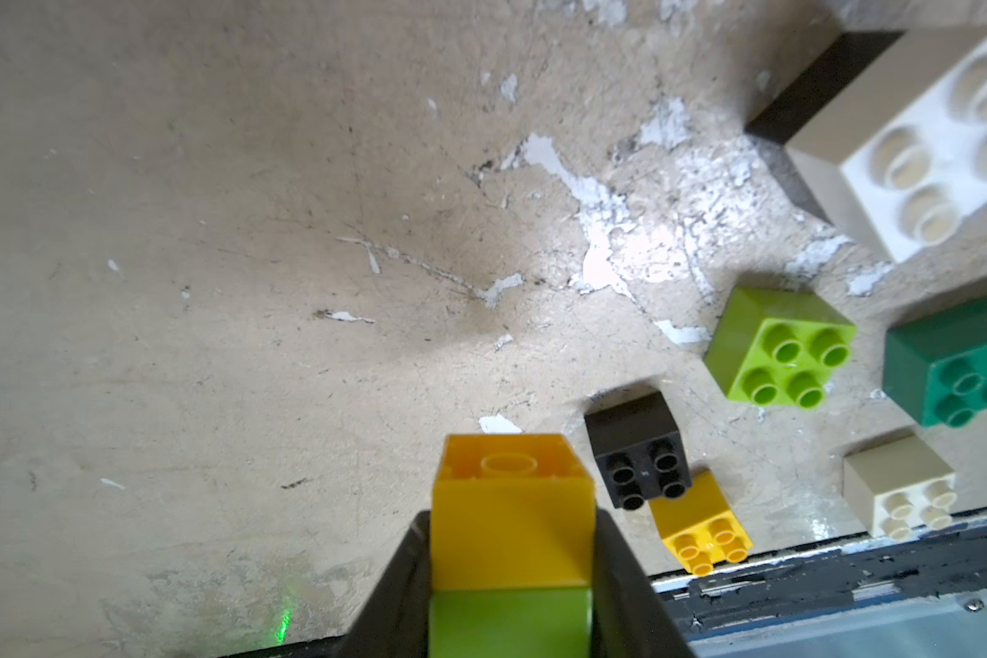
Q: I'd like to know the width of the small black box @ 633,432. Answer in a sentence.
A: The true width of the small black box @ 633,432 is 3.1 cm.
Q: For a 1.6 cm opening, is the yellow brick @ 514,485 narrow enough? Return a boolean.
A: False
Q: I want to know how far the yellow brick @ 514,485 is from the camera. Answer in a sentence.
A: The distance between the camera and the yellow brick @ 514,485 comes out to 7.8 cm.
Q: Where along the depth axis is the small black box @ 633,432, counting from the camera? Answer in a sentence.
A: From the viewpoint of this photo, the small black box @ 633,432 is 15.1 cm away.
